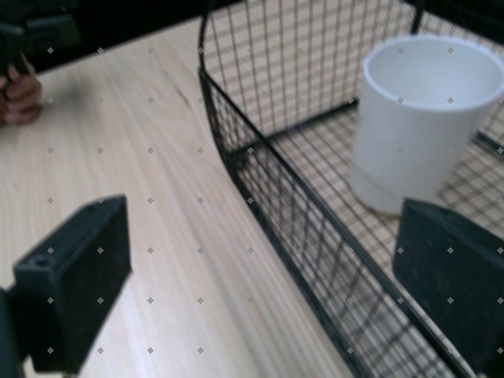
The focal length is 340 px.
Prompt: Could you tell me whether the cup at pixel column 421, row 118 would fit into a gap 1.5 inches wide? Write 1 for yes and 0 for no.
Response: 0

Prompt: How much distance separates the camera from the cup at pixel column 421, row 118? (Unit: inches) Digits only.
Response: 6.9

